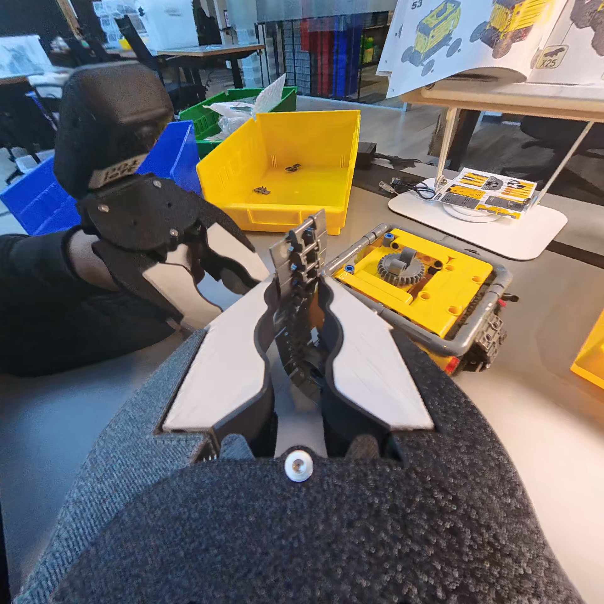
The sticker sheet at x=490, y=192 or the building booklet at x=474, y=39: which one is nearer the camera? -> the building booklet
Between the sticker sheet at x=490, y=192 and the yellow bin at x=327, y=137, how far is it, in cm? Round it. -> about 33 centimeters
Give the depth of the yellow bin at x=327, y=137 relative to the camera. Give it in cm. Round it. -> about 52 centimeters
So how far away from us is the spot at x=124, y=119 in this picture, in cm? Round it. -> about 12 centimeters
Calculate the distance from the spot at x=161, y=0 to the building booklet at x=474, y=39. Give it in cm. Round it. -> about 427 centimeters
